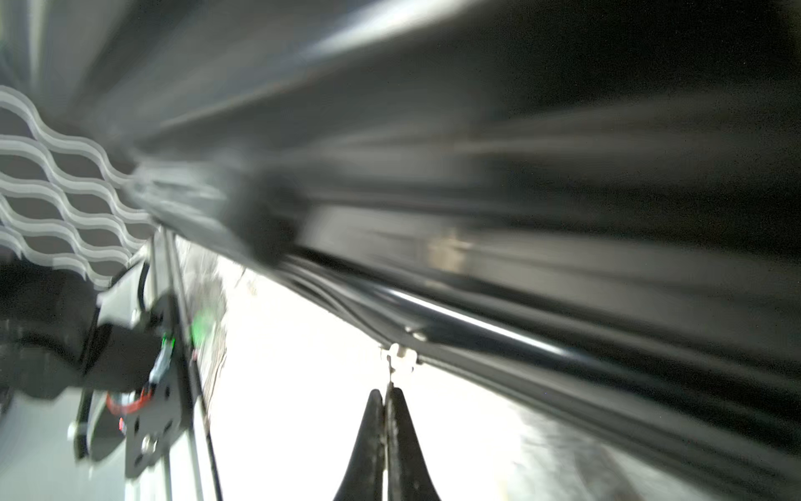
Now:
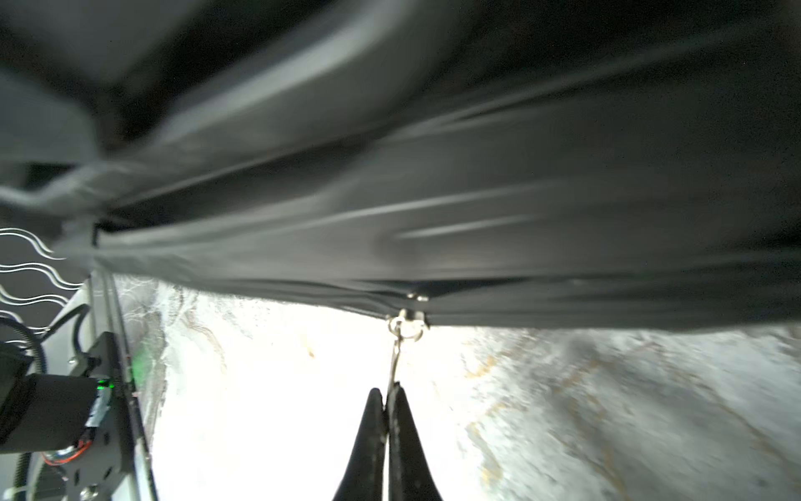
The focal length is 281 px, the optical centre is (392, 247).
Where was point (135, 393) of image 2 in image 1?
[195, 353]
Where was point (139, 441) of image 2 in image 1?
[198, 401]
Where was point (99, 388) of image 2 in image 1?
[163, 341]
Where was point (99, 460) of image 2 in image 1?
[160, 410]
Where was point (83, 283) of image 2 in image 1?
[146, 241]
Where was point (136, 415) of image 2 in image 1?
[195, 376]
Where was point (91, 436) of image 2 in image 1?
[151, 387]
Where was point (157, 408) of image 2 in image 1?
[217, 371]
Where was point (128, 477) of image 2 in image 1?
[186, 434]
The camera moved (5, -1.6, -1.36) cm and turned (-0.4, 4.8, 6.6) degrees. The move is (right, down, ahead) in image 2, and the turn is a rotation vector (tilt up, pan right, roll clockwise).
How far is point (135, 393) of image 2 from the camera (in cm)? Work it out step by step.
Same point in image 1: (195, 353)
Lens distortion: small, but non-square pixels can throw off triangulation
Depth ≈ 30.2 cm
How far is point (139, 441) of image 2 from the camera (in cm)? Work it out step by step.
Same point in image 1: (198, 401)
Lens distortion: small, but non-square pixels can throw off triangulation
Depth ≈ 27.0 cm
